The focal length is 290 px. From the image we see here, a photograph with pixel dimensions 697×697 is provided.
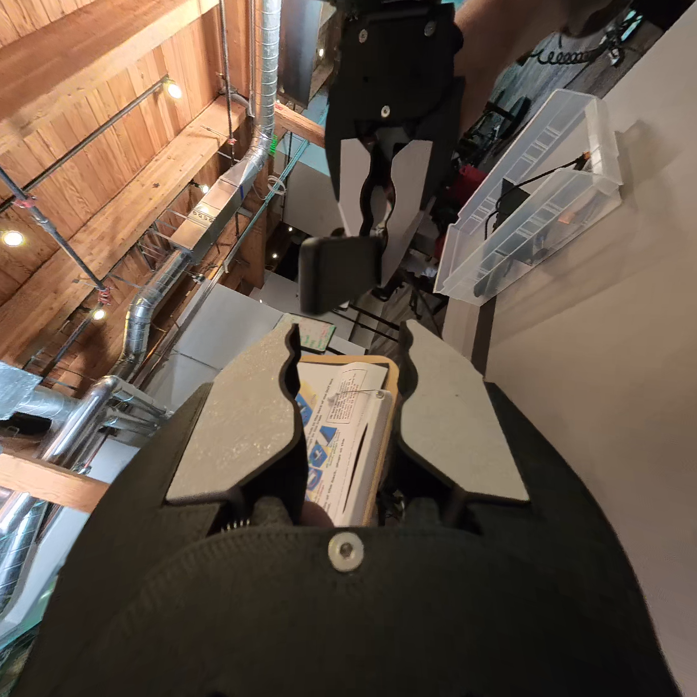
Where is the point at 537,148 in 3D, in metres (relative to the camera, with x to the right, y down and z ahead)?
(0.325, -0.345, 0.505)

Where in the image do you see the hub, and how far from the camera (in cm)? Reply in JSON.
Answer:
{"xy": [337, 273], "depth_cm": 16.6}

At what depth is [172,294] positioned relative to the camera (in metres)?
4.070

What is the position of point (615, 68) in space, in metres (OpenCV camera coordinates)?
(1.627, -1.711, 1.785)

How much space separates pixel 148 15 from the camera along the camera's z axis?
2263 millimetres

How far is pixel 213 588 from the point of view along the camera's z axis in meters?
0.045

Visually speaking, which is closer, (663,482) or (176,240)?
(663,482)

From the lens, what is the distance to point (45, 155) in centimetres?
226.7

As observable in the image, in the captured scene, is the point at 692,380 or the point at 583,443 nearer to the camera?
the point at 692,380

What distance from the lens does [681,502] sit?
0.688ft

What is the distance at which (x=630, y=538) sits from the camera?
0.749 feet

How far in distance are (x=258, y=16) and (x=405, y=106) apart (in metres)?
4.338

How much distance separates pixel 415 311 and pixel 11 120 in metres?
3.280

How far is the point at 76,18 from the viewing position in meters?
2.045

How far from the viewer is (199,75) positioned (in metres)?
3.454

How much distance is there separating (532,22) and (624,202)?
28.8 centimetres

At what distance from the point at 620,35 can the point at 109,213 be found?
427.2cm

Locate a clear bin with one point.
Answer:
(528, 222)

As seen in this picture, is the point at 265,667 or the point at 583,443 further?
the point at 583,443
